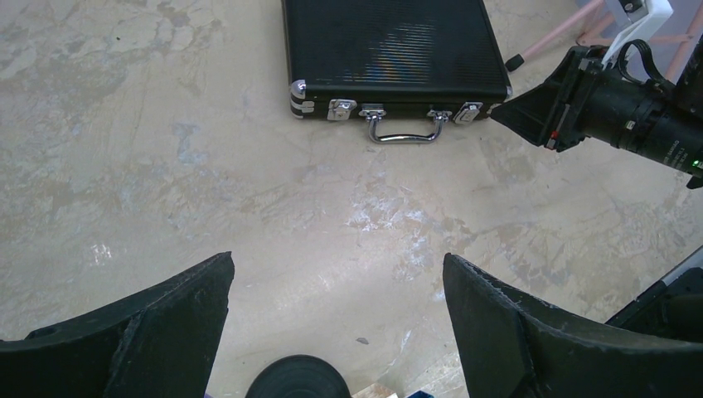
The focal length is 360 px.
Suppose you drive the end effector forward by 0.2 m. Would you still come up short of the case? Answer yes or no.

yes

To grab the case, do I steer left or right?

right

